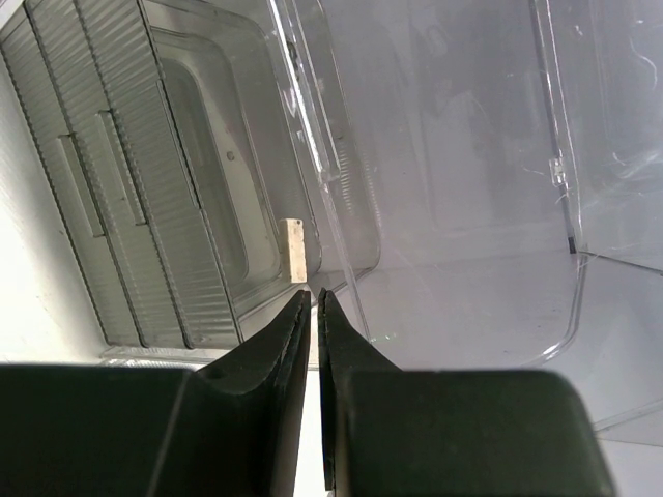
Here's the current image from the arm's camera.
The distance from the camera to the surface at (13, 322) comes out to 27cm.
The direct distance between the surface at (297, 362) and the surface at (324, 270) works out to 29cm.
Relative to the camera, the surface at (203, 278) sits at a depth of 24cm.
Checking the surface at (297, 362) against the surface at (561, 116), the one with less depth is the surface at (297, 362).
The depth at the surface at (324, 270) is 39cm.
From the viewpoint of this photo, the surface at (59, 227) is 30cm away.
